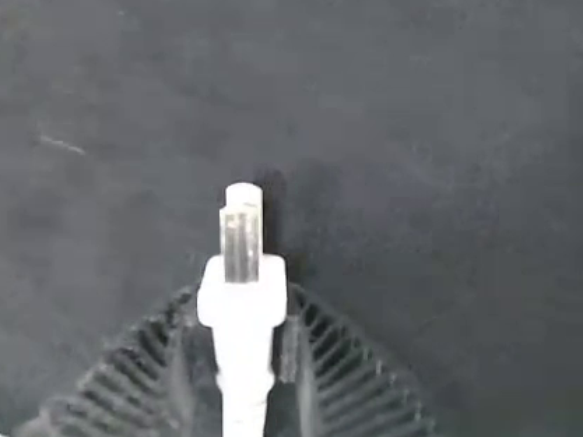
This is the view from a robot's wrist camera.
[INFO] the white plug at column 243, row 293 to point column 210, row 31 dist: 4.8 centimeters
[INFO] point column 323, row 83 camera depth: 11.6 centimeters
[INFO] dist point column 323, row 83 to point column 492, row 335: 5.8 centimeters
